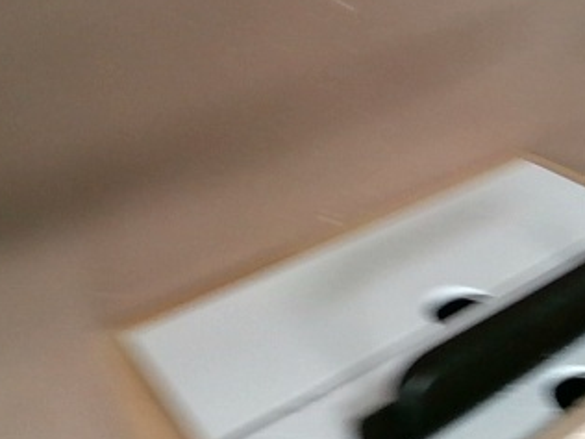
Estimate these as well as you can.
What distance separates pixel column 410, row 236 from the camera?
A) 0.987 meters B) 0.468 meters
Answer: B
Please tell me the depth of pixel column 200, row 238 as seen from the camera.
A) 0.417 meters B) 0.279 meters
Answer: A
Please report the distance between the lens and pixel column 49, row 115.
A) 0.112 meters B) 0.334 meters C) 0.193 meters D) 0.065 meters
Answer: B
What depth does the camera see pixel column 6, row 291 at?
A) 0.131 meters B) 0.217 meters C) 0.360 meters
Answer: C
